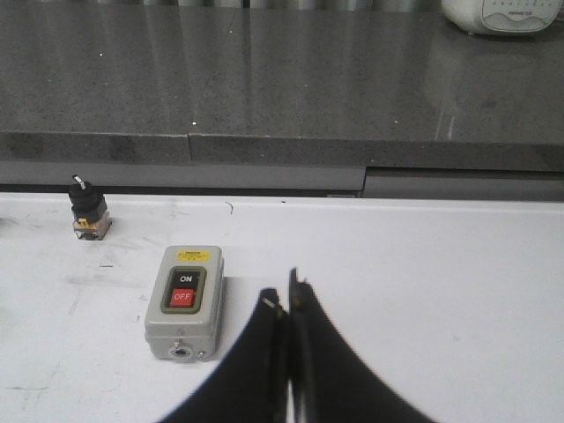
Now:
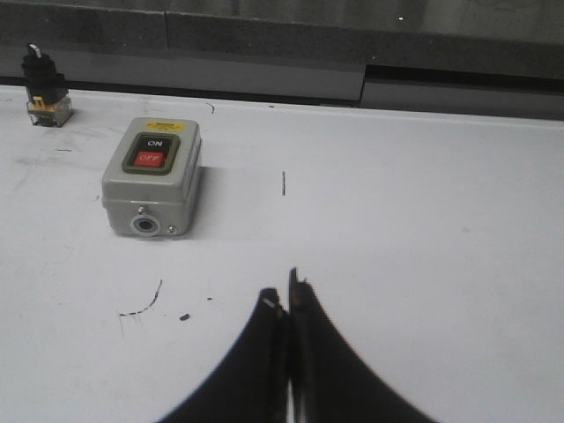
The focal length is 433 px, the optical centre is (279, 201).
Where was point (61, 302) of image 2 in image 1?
out of view
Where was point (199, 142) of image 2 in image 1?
[222, 262]
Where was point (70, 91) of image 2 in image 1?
[107, 197]
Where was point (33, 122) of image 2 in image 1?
[78, 237]
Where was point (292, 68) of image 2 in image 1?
[300, 168]
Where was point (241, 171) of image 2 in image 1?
[259, 279]
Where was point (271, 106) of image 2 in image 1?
[283, 201]
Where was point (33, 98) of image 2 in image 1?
[78, 219]
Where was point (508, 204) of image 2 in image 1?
[496, 305]
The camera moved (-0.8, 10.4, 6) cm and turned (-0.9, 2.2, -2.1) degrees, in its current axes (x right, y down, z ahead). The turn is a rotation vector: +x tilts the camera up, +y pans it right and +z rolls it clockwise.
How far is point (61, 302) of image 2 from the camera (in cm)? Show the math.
Same point in image 1: out of view, so can't triangulate
Depth by eye ~ 27.5 cm
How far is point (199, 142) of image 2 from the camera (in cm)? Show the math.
Same point in image 1: (222, 262)
Lens distortion: small
Without the rotation = (222, 262) rotated by (0.9, -2.2, 2.1) degrees = (203, 253)
Parallax in y = 253 - 142 = 111 px
Pixels from centre = 253 - 201 = 52 px
Depth = (focal length * move down - pixels from centre * move ahead) / parallax = (433 * 10.4 - 52 * 6) / 111 = (4503.2 - 312) / 111 = 4191.2 / 111 = 37.8 cm
